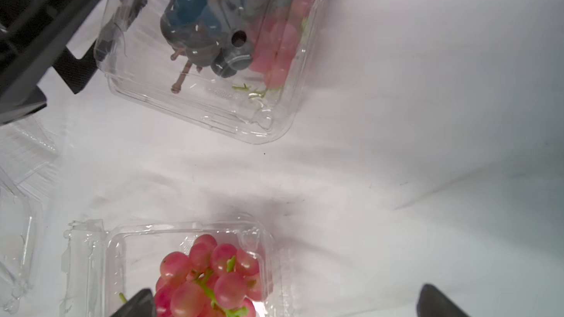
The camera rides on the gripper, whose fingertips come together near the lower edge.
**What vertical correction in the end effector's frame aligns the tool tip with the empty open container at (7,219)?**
5.2 inches down

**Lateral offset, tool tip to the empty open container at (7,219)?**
14.5 inches to the left

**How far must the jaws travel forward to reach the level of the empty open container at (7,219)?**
8.3 inches

